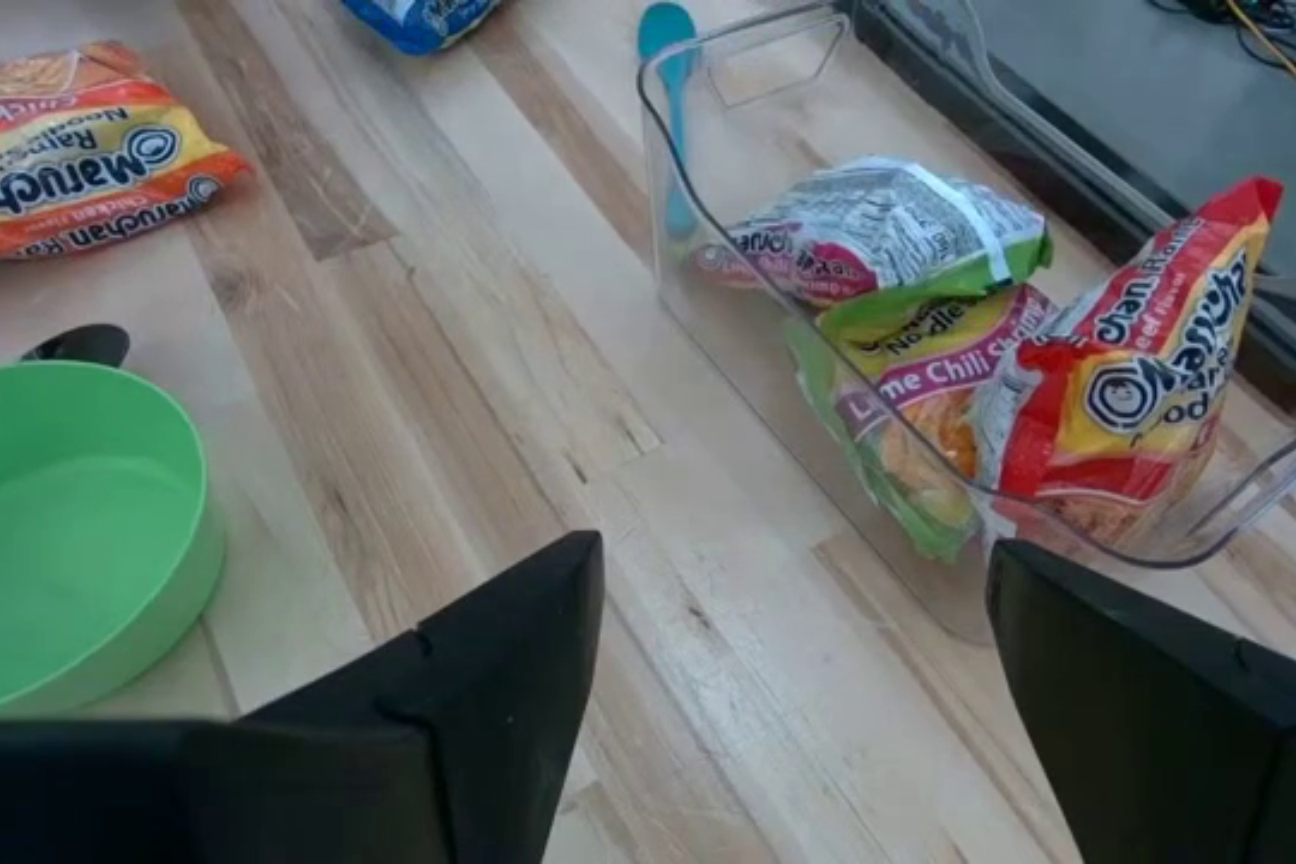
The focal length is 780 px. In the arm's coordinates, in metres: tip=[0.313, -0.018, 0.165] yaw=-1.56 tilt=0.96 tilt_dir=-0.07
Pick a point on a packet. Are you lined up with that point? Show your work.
Packet: at (90, 159)
Going straight down, the gripper lands at: (702, 796)
Gap right in the image ≈ -0.272 m
Gap up in the image ≈ 0.240 m
Image right, in the arm's axes = (cos(yaw), sin(yaw)) = (cos(-1.56), sin(-1.56)) = (0.011, -1.000)
Image up, in the arm's axes = (-sin(yaw), cos(yaw)) = (1.000, 0.011)
Move = gap right * image right + gap up * image up = -0.272 * (0.011, -1.000) + 0.240 * (1.000, 0.011) = (0.237, 0.275) m
Goal = tip + move = (0.313, -0.018) + (0.237, 0.275) = (0.550, 0.257) m
Length of the move = sqrt(0.237^2 + 0.275^2) = 0.363 m
Lined up (within 0.02 m)? 0.363 >= 0.02, so no
